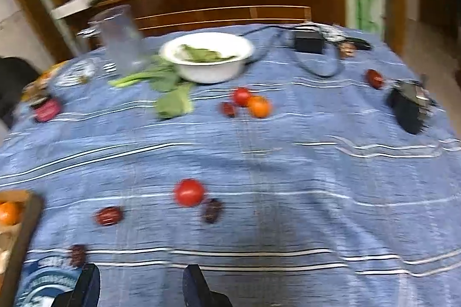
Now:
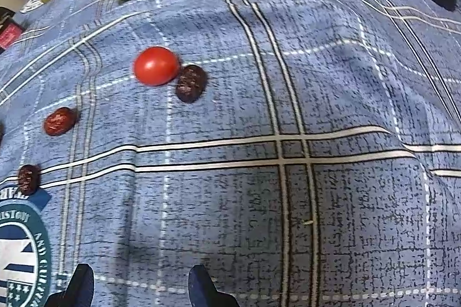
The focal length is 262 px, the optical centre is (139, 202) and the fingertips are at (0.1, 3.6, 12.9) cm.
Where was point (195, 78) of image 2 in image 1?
[215, 207]
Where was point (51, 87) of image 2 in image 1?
[96, 181]
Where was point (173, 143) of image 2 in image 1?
[196, 251]
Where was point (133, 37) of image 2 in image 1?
[172, 160]
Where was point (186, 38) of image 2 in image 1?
[211, 171]
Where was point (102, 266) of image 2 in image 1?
out of view
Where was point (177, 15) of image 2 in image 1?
[208, 154]
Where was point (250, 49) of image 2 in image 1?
[253, 188]
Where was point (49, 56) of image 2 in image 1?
[98, 154]
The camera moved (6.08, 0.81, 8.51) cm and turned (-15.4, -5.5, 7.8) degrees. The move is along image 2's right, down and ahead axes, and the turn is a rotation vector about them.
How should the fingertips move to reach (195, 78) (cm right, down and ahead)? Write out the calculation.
Match in image 1: (215, 207)
Lens distortion: noticeable, but triangulation still works here
With the camera's turn undone = (215, 207) rotated by (15.4, 5.5, -7.8) degrees = (242, 121)
Disparity in x = 242 − 195 = 47 px
Pixels from centre = 242 − 139 = 103 px
Depth = (focal length × move right − pixels from centre × move ahead) ÷ disparity = (262 × 6.08 − 103 × 8.51) ÷ 47 = (1592.96 − 876.53) ÷ 47 = 716.43 ÷ 47 = 15.2 cm
Right of the camera ≈ 3.6 cm
Down from the camera ≈ -8.0 cm
Offset = (right, down, depth) − fingertips = (3.6, -8.0, 15.2) − (0.1, 3.6, 12.9) = (3.5, -11.6, 2.3) cm
Would the fingertips close on that exact spot? no
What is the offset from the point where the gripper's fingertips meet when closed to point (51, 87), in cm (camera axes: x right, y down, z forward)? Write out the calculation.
Match in image 1: (96, 181)
Lens distortion: too large to triangulate
Estimated depth ≈ 25.8 cm
Right of the camera ≈ -9.6 cm
Down from the camera ≈ -12.7 cm
Offset = (right, down, depth) − fingertips = (-9.6, -12.7, 25.8) − (0.1, 3.6, 12.9) = (-9.7, -16.3, 12.9) cm
Would the fingertips close on that exact spot? no
